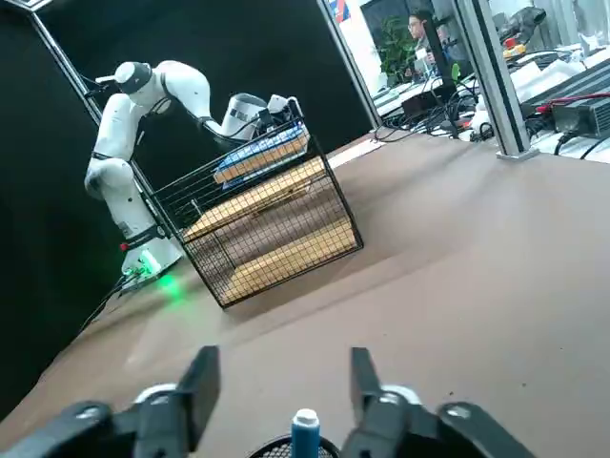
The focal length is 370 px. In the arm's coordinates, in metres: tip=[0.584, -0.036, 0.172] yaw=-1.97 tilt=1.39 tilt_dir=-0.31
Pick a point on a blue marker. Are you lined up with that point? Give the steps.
Blue marker: pixel (305, 423)
Where the gripper would land if lowered vertically: (322, 418)
Error right in the picture ~ -0.007 m
Error up in the picture ~ -0.002 m
Picture right, in the arm's axes = (cos(yaw), sin(yaw)) = (cos(-1.97), sin(-1.97)) = (-0.389, -0.921)
Picture up, in the arm's axes = (-sin(yaw), cos(yaw)) = (0.921, -0.389)
Move = error right * picture right + error up * picture up = -0.007 * (-0.389, -0.921) + (-0.002) * (0.921, -0.389) = (0.001, 0.007) m
New position = tip + move = (0.584, -0.036) + (0.001, 0.007) = (0.585, -0.029) m
Distance to move = sqrt(0.001**2 + 0.007**2) = 0.007 m
Lined up (within 0.02 m)? 0.007 < 0.02, so yes
